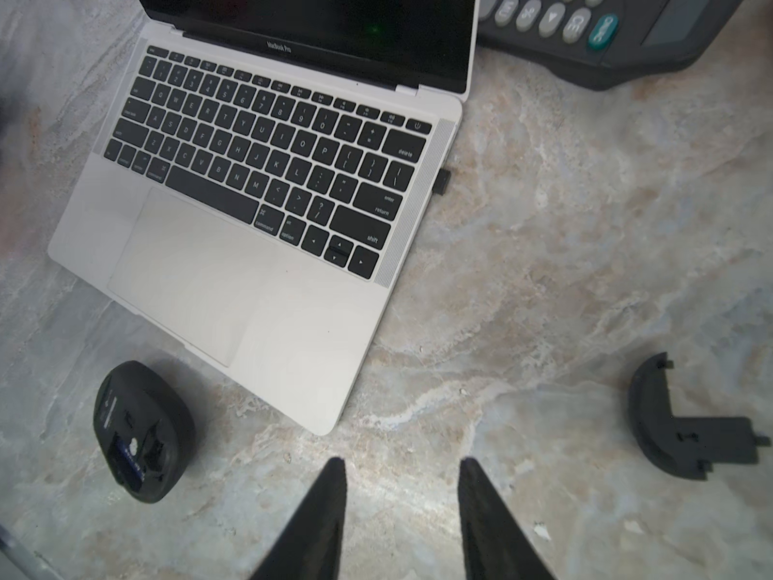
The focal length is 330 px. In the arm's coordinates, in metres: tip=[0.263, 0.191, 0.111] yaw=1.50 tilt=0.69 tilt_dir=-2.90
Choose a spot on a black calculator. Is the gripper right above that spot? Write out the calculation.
Black calculator: at (605, 43)
Spot straight below the gripper: (450, 416)
Gap right in the picture ≈ 0.090 m
Gap up in the picture ≈ 0.185 m
Picture right, in the arm's axes = (cos(yaw), sin(yaw)) = (cos(1.50), sin(1.50)) = (0.071, 0.997)
Picture up, in the arm's axes = (-sin(yaw), cos(yaw)) = (-0.997, 0.071)
Move = gap right × picture right + gap up × picture up = 0.090 × (0.071, 0.997) + 0.185 × (-0.997, 0.071) = (-0.178, 0.103) m
New position = tip + move = (0.263, 0.191) + (-0.178, 0.103) = (0.085, 0.294) m
Distance to move = √((-0.178)² + 0.103²) = 0.206 m
Lined up (within 0.02 m)? 0.206 ≥ 0.02, so no
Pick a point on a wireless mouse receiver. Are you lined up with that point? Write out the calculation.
Wireless mouse receiver: at (143, 420)
Spot straight below the gripper: (450, 416)
Gap right in the picture ≈ -0.194 m
Gap up in the picture ≈ -0.007 m
Picture right, in the arm's axes = (cos(yaw), sin(yaw)) = (cos(1.50), sin(1.50)) = (0.071, 0.997)
Picture up, in the arm's axes = (-sin(yaw), cos(yaw)) = (-0.997, 0.071)
Move = gap right × picture right + gap up × picture up = -0.194 × (0.071, 0.997) + (-0.007) × (-0.997, 0.071) = (-0.007, -0.194) m
New position = tip + move = (0.263, 0.191) + (-0.007, -0.194) = (0.256, -0.003) m
Distance to move = √((-0.007)² + (-0.194)²) = 0.194 m
Lined up (within 0.02 m)? 0.194 ≥ 0.02, so no
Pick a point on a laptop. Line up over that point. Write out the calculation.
Laptop: at (246, 209)
Spot straight below the gripper: (450, 416)
Gap right in the picture ≈ -0.147 m
Gap up in the picture ≈ 0.132 m
Picture right, in the arm's axes = (cos(yaw), sin(yaw)) = (cos(1.50), sin(1.50)) = (0.071, 0.997)
Picture up, in the arm's axes = (-sin(yaw), cos(yaw)) = (-0.997, 0.071)
Move = gap right × picture right + gap up × picture up = -0.147 × (0.071, 0.997) + 0.132 × (-0.997, 0.071) = (-0.142, -0.137) m
New position = tip + move = (0.263, 0.191) + (-0.142, -0.137) = (0.121, 0.054) m
Distance to move = √((-0.142)² + (-0.137)²) = 0.197 m
Already lined up (within 0.02 m)? 0.197 ≥ 0.02, so no
